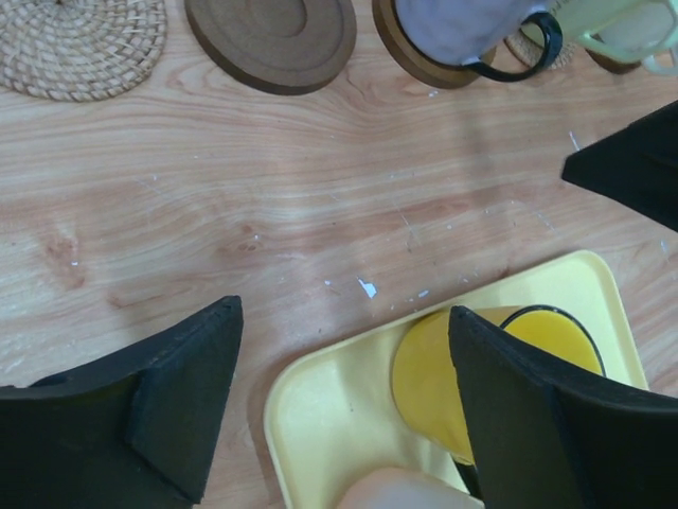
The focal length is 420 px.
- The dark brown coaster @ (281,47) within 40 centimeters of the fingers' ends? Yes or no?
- Yes
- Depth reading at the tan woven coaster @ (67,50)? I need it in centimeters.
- 21.1 centimeters
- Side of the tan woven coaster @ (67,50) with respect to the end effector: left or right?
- Left
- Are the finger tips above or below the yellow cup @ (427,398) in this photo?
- Above
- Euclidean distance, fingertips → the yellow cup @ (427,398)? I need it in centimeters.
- 10.3 centimeters
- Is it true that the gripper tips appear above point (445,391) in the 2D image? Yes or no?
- Yes
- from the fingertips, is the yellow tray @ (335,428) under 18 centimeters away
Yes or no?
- Yes
